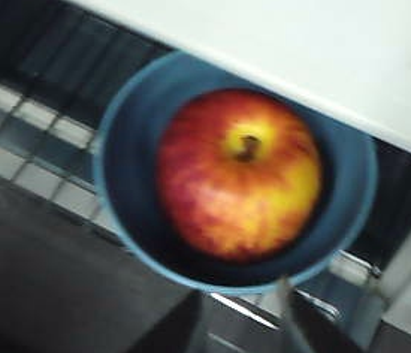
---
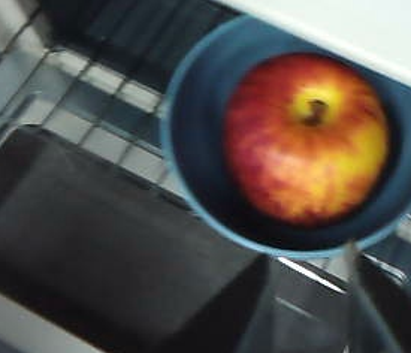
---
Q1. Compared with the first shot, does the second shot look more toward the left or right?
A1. left

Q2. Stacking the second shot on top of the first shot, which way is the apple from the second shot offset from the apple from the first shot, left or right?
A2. right

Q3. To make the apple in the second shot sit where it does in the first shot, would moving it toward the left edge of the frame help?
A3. yes

